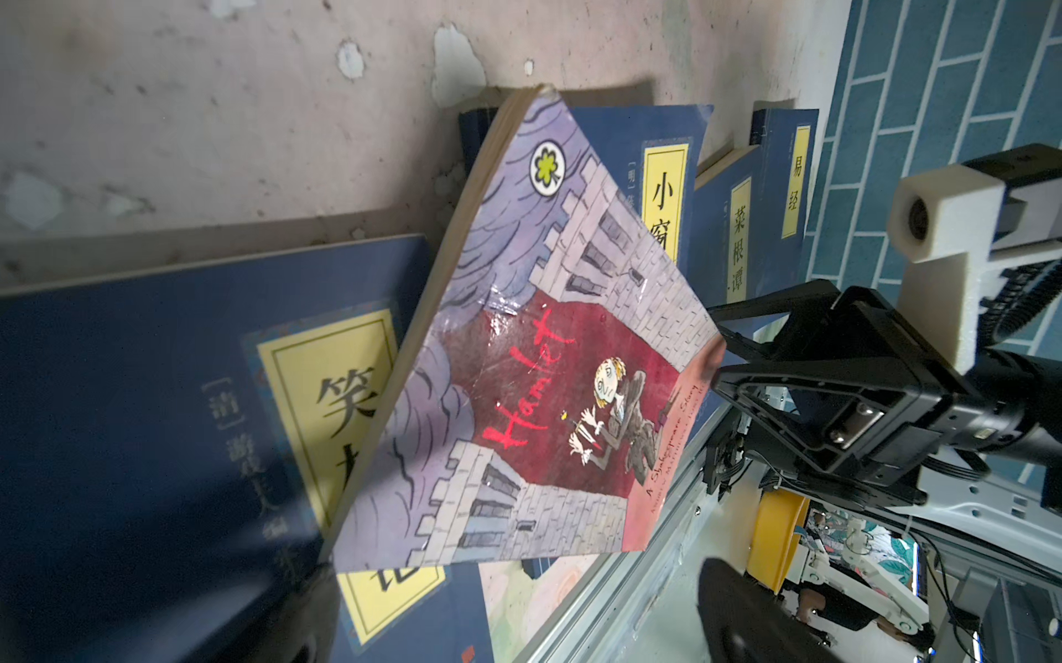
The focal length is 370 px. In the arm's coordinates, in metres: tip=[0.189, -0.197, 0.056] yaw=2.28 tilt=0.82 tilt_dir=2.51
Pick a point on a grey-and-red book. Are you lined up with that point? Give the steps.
Grey-and-red book: pixel (546, 373)
Spot straight below the gripper: (452, 529)
Offset right in the picture ~ 0.036 m
Offset up in the picture ~ 0.038 m
Picture right, in the arm's axes = (cos(yaw), sin(yaw)) = (cos(2.28), sin(2.28)) = (-0.651, 0.759)
Picture up, in the arm's axes = (-sin(yaw), cos(yaw)) = (-0.759, -0.651)
Move = offset right * picture right + offset up * picture up = 0.036 * (-0.651, 0.759) + 0.038 * (-0.759, -0.651) = (-0.052, 0.003) m
Target = tip + move = (0.189, -0.197) + (-0.052, 0.003) = (0.137, -0.194) m
Length of the move = sqrt((-0.052)**2 + 0.003**2) = 0.052 m
Lined up (within 0.02 m)? 0.052 >= 0.02, so no
